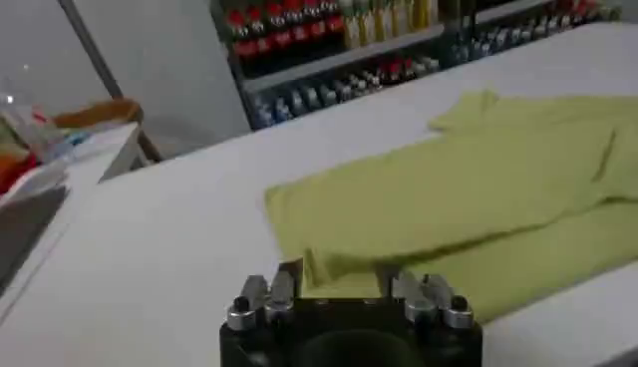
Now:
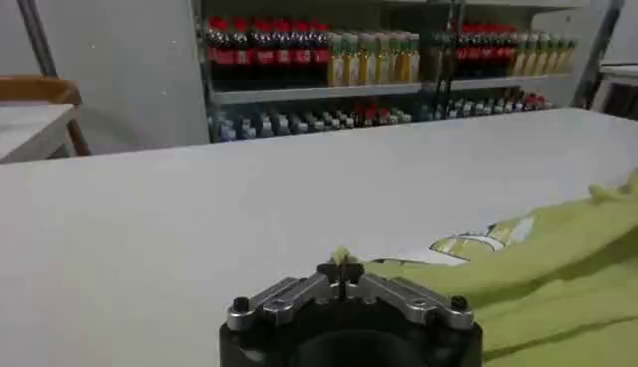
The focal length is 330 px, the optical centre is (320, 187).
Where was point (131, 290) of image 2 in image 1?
[190, 251]
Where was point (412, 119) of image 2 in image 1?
[439, 64]
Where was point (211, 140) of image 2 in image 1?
[251, 126]
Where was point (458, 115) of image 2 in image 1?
[491, 48]
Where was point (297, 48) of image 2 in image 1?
[311, 22]
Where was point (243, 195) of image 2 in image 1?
[260, 177]
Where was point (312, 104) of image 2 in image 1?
[338, 68]
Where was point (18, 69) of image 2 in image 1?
[93, 95]
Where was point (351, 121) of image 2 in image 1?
[377, 79]
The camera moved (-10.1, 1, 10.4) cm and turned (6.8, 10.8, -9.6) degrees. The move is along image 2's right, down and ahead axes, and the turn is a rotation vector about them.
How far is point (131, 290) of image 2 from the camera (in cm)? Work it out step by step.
Match in image 1: (190, 251)
Lens distortion: small
Without the rotation = (190, 251) rotated by (-6.8, -10.8, 9.6) degrees = (92, 270)
Parallax in x = 92 - 131 = -39 px
Pixels from centre = 92 - 320 = -228 px
Depth = (focal length * move right - pixels from centre * move ahead) / parallax = (330 * (-10.1) - (-228) * 10.4) / (-39) = (-3333 - (-2371.2)) / (-39) = -961.8 / (-39) = 24.7 cm
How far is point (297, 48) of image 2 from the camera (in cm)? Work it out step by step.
Match in image 1: (311, 22)
Lens distortion: small
Without the rotation = (311, 22) rotated by (-6.8, -10.8, 9.6) degrees = (274, 62)
Parallax in x = 274 - 297 = -23 px
Pixels from centre = 274 - 320 = -46 px
Depth = (focal length * move right - pixels from centre * move ahead) / parallax = (330 * (-10.1) - (-46) * 10.4) / (-23) = (-3333 - (-478.4)) / (-23) = -2854.6 / (-23) = 124.1 cm
